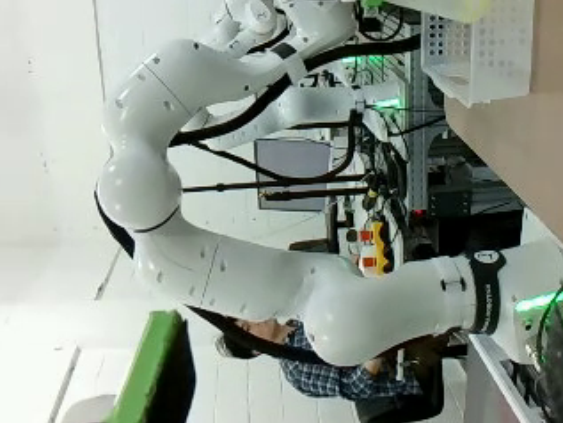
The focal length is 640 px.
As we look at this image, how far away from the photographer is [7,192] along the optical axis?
498.5cm

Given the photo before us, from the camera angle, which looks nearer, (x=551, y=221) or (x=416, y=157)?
(x=551, y=221)

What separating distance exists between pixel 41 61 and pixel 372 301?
14.519 feet

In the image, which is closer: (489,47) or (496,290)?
(489,47)

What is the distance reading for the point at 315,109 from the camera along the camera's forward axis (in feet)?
6.760

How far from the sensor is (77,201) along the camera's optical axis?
16.644 ft

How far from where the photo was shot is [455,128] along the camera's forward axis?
961 millimetres

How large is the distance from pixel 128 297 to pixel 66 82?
66.91 inches

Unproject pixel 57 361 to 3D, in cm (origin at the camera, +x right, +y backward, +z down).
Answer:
(-137.6, -373.0, 93.2)

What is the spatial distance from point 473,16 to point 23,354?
3796mm

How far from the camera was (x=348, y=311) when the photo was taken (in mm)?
822

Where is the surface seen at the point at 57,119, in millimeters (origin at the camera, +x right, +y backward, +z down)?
(-1758, -4793, -682)

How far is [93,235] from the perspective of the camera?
5.190 metres

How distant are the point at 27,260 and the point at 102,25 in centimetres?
191.6

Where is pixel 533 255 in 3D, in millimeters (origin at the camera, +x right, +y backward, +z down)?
(370, -899, 69)

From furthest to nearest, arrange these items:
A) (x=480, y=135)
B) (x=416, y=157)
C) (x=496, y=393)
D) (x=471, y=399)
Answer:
1. (x=416, y=157)
2. (x=471, y=399)
3. (x=496, y=393)
4. (x=480, y=135)

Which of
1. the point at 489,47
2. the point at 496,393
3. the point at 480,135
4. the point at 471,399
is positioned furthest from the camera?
the point at 471,399

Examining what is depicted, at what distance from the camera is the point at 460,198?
2.056m

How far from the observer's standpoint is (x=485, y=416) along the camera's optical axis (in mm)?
1115

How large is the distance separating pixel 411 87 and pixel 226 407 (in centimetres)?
212.5

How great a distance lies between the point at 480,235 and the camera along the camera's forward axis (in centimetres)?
232.2

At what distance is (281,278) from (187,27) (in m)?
4.102
